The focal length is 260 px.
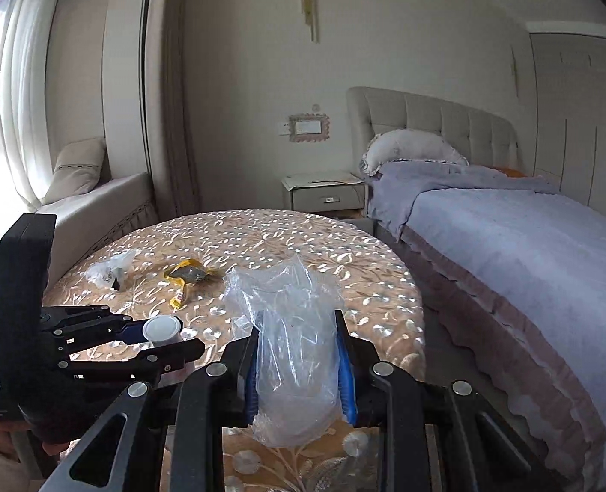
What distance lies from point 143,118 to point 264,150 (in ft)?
2.699

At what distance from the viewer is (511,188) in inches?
48.91

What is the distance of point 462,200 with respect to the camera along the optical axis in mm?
952

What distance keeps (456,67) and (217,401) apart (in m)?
2.567

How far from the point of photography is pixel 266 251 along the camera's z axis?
522mm

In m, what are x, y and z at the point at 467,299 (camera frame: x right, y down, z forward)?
(0.599, 0.188, 0.812)

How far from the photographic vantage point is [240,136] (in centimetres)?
158.5

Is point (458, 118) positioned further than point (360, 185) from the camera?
Yes

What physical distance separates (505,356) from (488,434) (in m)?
0.875

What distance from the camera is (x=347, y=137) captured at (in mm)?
1716

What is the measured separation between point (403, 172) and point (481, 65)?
175.5 cm

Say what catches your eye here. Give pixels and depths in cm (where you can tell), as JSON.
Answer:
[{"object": "sofa", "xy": [86, 207], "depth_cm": 62.3}, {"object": "crumpled clear plastic bag", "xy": [292, 318]}]

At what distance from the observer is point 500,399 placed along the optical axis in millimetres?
588

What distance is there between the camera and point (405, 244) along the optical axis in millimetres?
1208

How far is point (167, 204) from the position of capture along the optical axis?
46.66 inches

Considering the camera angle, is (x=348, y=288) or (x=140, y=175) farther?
(x=140, y=175)

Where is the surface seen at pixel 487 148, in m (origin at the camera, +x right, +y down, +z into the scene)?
(1.639, -0.888, 1.815)

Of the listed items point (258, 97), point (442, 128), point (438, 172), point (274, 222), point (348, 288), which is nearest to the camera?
point (348, 288)
